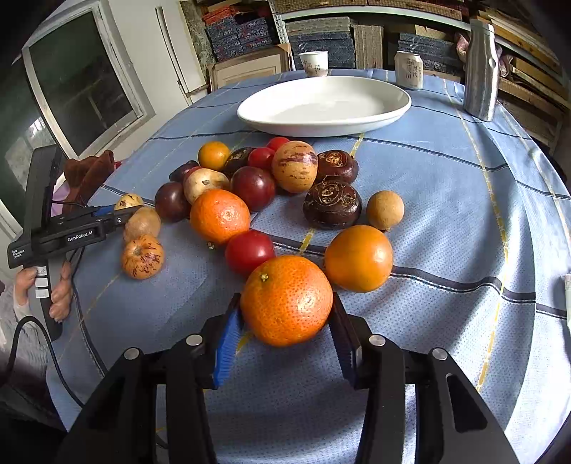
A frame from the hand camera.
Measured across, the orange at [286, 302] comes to 43 mm.
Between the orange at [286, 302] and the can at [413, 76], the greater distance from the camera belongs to the can.
